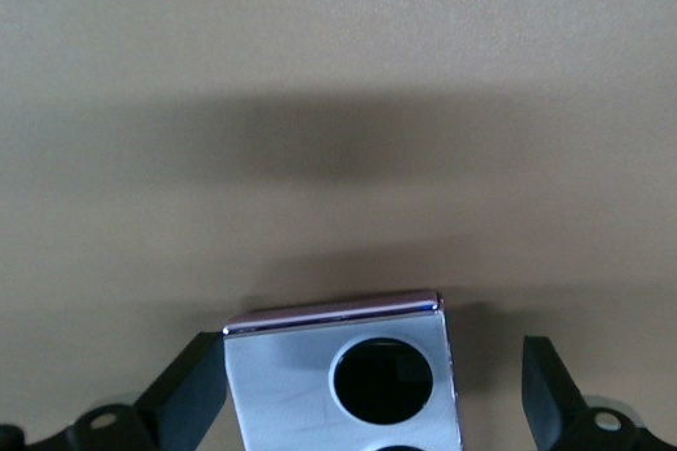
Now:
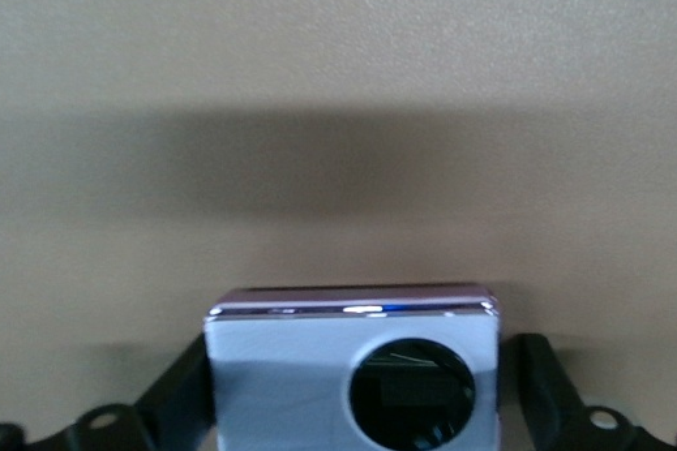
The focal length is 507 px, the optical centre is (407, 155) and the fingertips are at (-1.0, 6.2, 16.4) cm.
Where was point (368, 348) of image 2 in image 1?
[345, 349]
